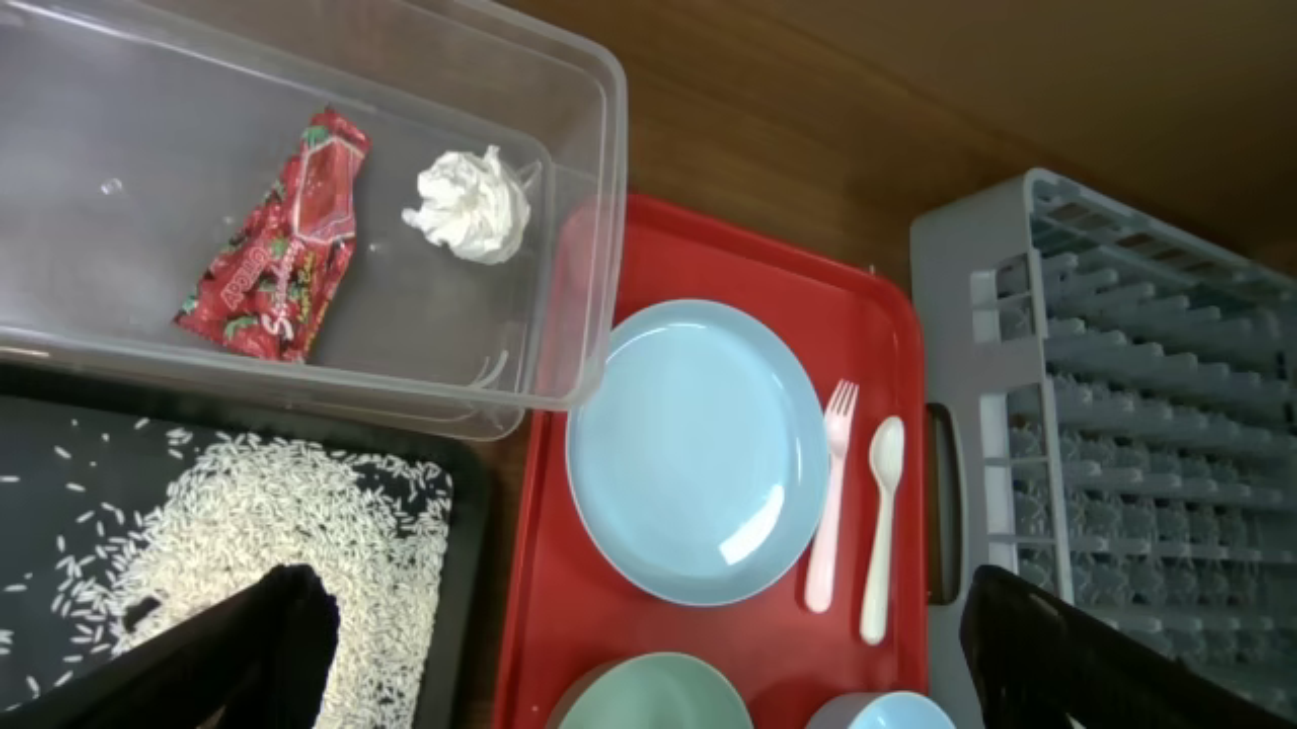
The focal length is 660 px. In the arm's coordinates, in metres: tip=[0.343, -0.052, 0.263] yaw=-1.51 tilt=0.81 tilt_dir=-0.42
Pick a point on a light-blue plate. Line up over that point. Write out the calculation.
Light-blue plate: at (696, 434)
Spot straight below the gripper: (414, 547)
Error right in the image ≈ 0.163 m
Error up in the image ≈ 0.068 m
Image right, in the arm's axes = (cos(yaw), sin(yaw)) = (cos(-1.51), sin(-1.51)) = (0.061, -0.998)
Image up, in the arm's axes = (-sin(yaw), cos(yaw)) = (0.998, 0.061)
Move = error right * image right + error up * image up = 0.163 * (0.061, -0.998) + 0.068 * (0.998, 0.061) = (0.078, -0.159) m
New position = tip + move = (0.343, -0.052) + (0.078, -0.159) = (0.421, -0.211) m
Distance to move = sqrt(0.078^2 + (-0.159)^2) = 0.177 m
Lined up to begin with (within 0.02 m)? 0.177 >= 0.02, so no
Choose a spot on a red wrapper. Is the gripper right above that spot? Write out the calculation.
Red wrapper: at (254, 306)
Spot straight below the gripper: (414, 547)
Error right in the image ≈ -0.084 m
Error up in the image ≈ 0.109 m
Image right, in the arm's axes = (cos(yaw), sin(yaw)) = (cos(-1.51), sin(-1.51)) = (0.061, -0.998)
Image up, in the arm's axes = (-sin(yaw), cos(yaw)) = (0.998, 0.061)
Move = error right * image right + error up * image up = -0.084 * (0.061, -0.998) + 0.109 * (0.998, 0.061) = (0.104, 0.090) m
New position = tip + move = (0.343, -0.052) + (0.104, 0.090) = (0.447, 0.038) m
Distance to move = sqrt(0.104^2 + 0.090^2) = 0.138 m
Lined up (within 0.02 m)? 0.138 >= 0.02, so no
